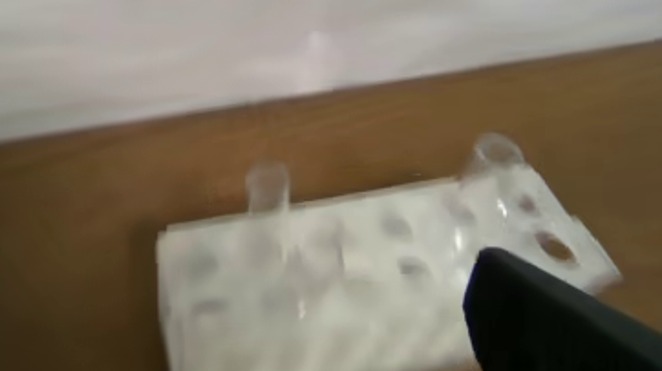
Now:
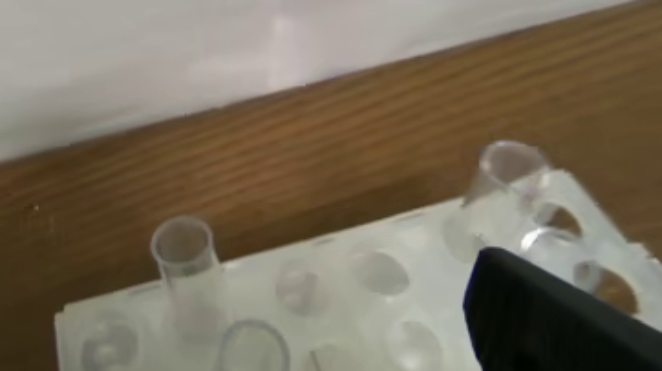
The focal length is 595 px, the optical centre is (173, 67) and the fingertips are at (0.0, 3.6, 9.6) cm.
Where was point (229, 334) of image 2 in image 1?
[291, 259]
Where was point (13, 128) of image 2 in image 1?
[88, 102]
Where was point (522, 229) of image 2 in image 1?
[500, 202]
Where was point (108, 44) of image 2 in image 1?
[179, 41]
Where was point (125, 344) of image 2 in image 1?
[208, 262]
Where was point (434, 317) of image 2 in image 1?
[433, 261]
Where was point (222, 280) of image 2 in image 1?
[287, 219]
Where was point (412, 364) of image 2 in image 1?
[416, 292]
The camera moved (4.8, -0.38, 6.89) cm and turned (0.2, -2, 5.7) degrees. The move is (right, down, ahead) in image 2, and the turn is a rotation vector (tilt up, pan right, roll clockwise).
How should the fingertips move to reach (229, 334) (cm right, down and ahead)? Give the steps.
In image 1: (291, 259)
Lens distortion: small
With the camera's turn undone = (291, 259) rotated by (-0.2, 2, -5.7) degrees = (332, 249)
Parallax in x = 332 - 229 = 103 px
Pixels from centre = 332 - 173 = 159 px
Depth = (focal length * move right - pixels from centre * move ahead) / parallax = (595 * 4.8 - 159 * 6.89) / 103 = (2856 - 1095.51) / 103 = 1760.49 / 103 = 17.1 cm
Right of the camera = (x - centre x) * depth / focal length = (229 - 173) * 17.1 / 595 = 1.6 cm
Down from the camera = (y - centre y) * depth / focal length = (334 - 67) * 17.1 / 595 = 7.7 cm
From the fingertips = (right, down, depth) - fingertips = (1.6, 7.7, 17.1) - (0.0, 3.6, 9.6) = (1.6, 4.1, 7.5) cm
Between the fingers? no
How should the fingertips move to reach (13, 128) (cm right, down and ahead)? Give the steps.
In image 1: (88, 102)
Lens distortion: small
With the camera's turn undone = (88, 102) rotated by (-0.2, 2, -5.7) degrees = (113, 111)
Parallax in x = 113 - 13 = 100 px
Pixels from centre = 113 - 173 = -60 px
Depth = (focal length * move right - pixels from centre * move ahead) / parallax = (595 * 4.8 - (-60) * 6.89) / 100 = (2856 - (-413.4)) / 100 = 3269.4 / 100 = 32.7 cm
Right of the camera = (x - centre x) * depth / focal length = (13 - 173) * 32.7 / 595 = -8.8 cm
Down from the camera = (y - centre y) * depth / focal length = (128 - 67) * 32.7 / 595 = 3.4 cm
From the fingertips = (right, down, depth) - fingertips = (-8.8, 3.4, 32.7) - (0.0, 3.6, 9.6) = (-8.8, -0.2, 23.1) cm
Between the fingers? no
